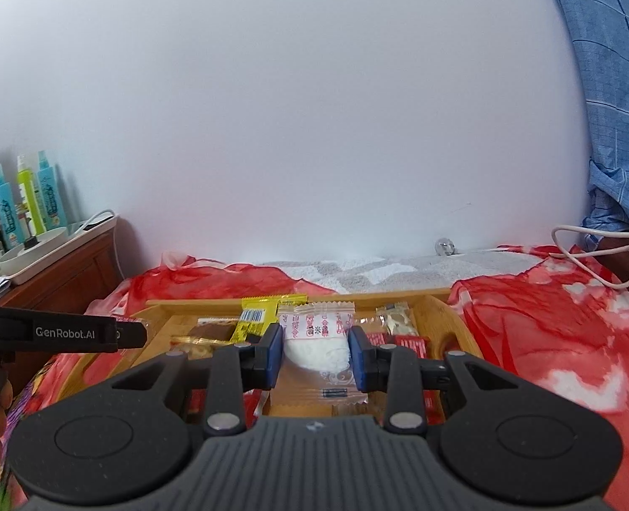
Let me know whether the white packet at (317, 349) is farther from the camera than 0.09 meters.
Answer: Yes
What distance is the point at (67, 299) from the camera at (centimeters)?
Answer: The point at (67, 299) is at a depth of 42.0 centimeters.
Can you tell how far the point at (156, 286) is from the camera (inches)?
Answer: The distance between the lens and the point at (156, 286) is 19.3 inches.
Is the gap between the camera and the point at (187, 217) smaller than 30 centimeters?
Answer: No
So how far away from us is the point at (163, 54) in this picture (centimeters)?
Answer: The point at (163, 54) appears at a camera distance of 44.6 centimeters.
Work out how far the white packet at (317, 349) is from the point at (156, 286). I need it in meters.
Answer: A string stretched from the white packet at (317, 349) to the point at (156, 286) would measure 0.453 meters.
